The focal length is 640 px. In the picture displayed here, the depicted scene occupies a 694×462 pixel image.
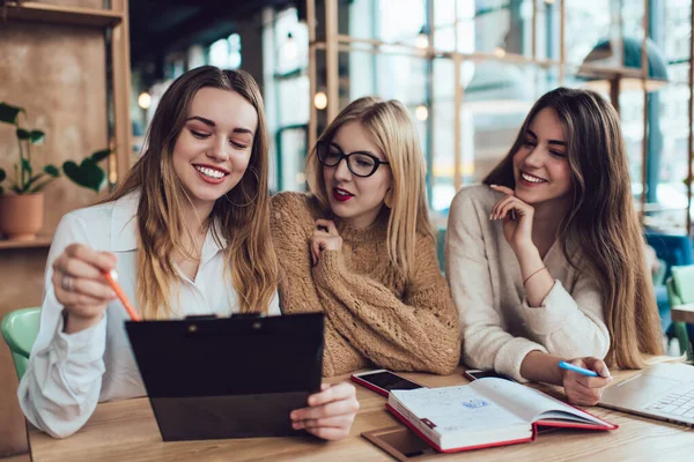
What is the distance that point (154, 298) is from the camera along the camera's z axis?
4.93 ft

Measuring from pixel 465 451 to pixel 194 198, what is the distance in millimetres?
914

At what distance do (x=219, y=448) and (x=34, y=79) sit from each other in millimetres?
2617

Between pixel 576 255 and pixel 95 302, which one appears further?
pixel 576 255

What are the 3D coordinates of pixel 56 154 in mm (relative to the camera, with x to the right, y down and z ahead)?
(-1455, -385, 3201)

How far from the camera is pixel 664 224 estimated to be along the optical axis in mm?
7250

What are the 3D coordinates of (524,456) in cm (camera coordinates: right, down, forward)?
(32, 40, 114)

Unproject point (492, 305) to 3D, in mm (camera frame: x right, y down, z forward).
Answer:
(449, 231, 1980)

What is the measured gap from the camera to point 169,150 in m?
1.57

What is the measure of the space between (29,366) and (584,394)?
3.83 feet

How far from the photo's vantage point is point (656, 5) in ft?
24.4

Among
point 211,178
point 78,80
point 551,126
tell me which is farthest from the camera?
point 78,80

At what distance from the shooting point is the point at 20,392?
4.13 ft

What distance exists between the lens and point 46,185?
316cm

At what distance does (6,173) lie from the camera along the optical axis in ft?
9.87

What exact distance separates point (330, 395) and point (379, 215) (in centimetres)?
94

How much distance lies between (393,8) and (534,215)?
392 centimetres

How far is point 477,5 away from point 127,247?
17.1ft

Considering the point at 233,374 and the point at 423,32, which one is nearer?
the point at 233,374

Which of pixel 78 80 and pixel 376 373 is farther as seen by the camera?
pixel 78 80

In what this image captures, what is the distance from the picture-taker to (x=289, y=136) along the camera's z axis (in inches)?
317

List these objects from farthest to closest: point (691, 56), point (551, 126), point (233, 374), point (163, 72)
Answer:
point (163, 72)
point (691, 56)
point (551, 126)
point (233, 374)

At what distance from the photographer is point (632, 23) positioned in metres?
7.13
